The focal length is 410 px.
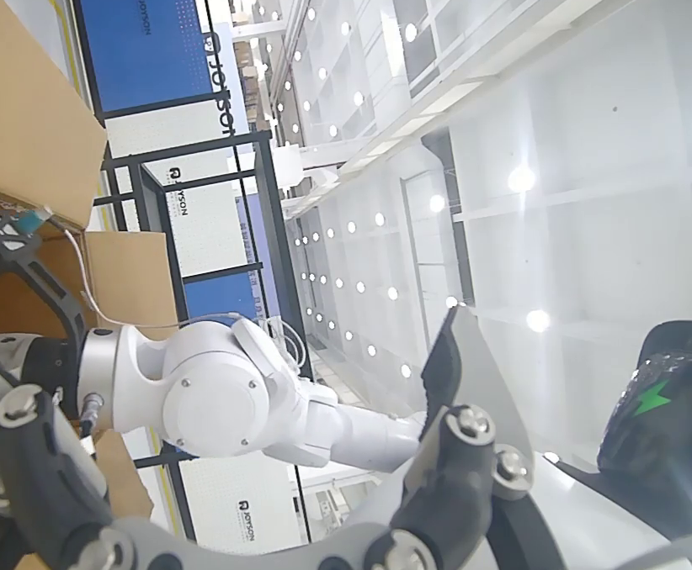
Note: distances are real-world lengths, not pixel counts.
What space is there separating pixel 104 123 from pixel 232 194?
126.4 cm

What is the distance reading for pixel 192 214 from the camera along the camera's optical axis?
120.58 inches

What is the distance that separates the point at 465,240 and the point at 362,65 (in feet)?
9.10

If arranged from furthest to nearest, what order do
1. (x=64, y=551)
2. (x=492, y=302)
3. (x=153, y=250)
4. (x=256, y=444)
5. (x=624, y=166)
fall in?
1. (x=492, y=302)
2. (x=624, y=166)
3. (x=153, y=250)
4. (x=256, y=444)
5. (x=64, y=551)

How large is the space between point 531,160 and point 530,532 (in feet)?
17.02

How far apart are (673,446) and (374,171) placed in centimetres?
635.8

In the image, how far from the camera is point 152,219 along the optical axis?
3.316 ft

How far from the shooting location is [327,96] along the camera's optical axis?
6.44 metres

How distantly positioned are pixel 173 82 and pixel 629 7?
408.9 cm

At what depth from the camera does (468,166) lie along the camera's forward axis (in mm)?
5262

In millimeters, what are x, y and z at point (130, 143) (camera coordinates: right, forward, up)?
(-1776, 3076, 1202)

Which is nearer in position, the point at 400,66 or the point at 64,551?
the point at 64,551

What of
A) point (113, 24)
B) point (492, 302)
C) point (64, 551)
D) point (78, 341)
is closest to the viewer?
point (64, 551)

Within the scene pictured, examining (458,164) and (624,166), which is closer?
(624,166)

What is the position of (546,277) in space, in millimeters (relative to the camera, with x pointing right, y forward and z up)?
(2088, 4781, 82)

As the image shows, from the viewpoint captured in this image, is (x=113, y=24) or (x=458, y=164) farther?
(x=458, y=164)

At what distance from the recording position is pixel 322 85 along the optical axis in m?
6.42

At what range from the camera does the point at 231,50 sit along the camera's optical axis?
11.084 feet

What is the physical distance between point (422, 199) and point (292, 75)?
2875mm

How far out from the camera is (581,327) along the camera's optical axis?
4599mm

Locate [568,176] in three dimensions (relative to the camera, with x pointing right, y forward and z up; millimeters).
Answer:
(2172, 4496, 1077)

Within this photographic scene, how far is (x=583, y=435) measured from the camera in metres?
4.69

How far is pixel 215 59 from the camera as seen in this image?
3.26m
